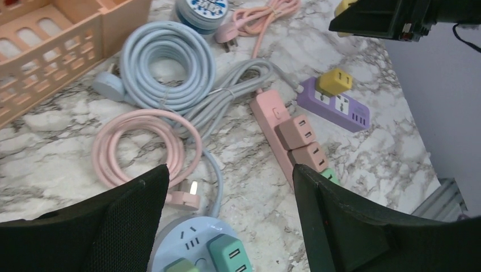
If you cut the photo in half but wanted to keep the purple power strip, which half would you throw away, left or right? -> left
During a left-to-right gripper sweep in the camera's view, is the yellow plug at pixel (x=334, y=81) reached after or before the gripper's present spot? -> after
